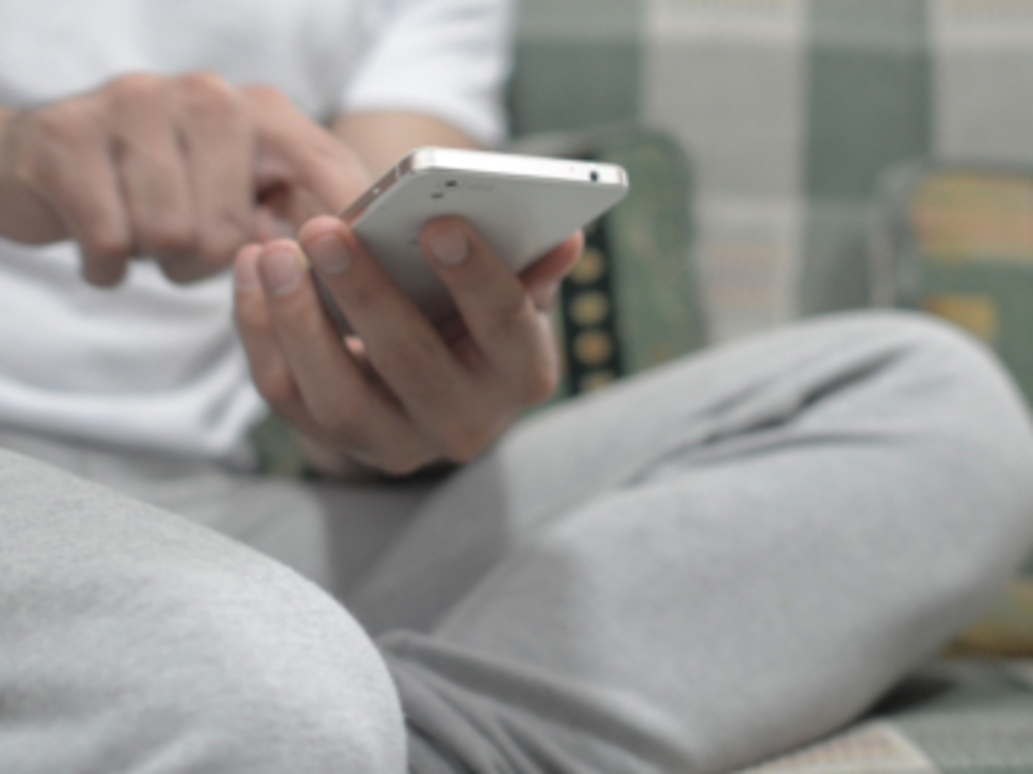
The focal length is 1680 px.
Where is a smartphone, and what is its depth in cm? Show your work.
Position in the image: (484, 202)
Endpoints: (359, 237), (624, 178)
Apparent size = √((624 - 359)² + (237 - 178)²) = 271 px
Physical size ≈ 10.5 cm
Depth = focal length · physical size / apparent size = 1680 · 10.5 / 271 = 65.1 cm
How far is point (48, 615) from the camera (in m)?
0.572
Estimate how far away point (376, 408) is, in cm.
76.4
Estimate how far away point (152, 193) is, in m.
0.704
